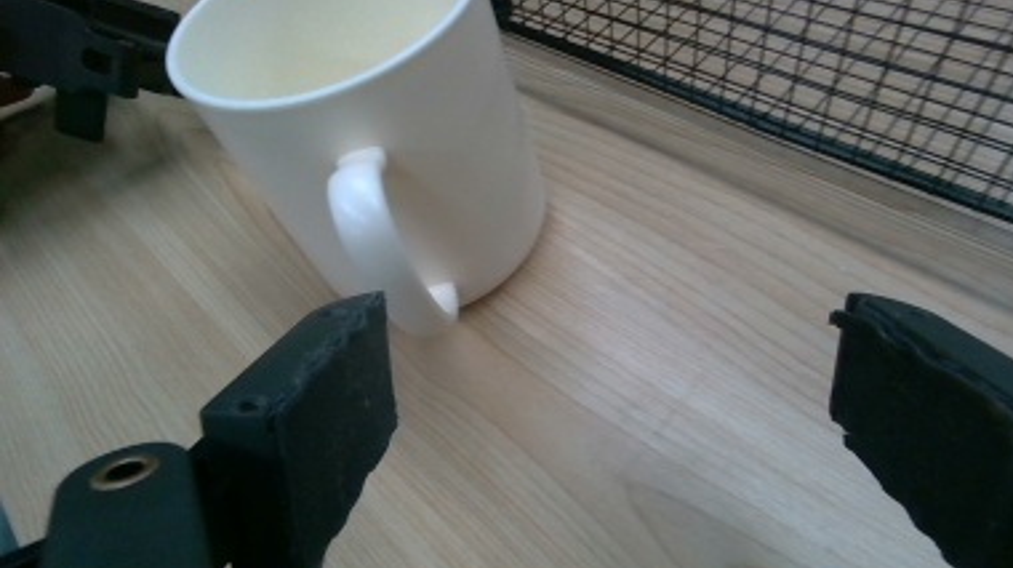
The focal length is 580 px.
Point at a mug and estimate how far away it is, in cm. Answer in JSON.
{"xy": [366, 129], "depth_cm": 12.9}
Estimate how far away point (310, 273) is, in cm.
21.5
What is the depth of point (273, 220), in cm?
23.6
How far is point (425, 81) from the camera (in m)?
0.129
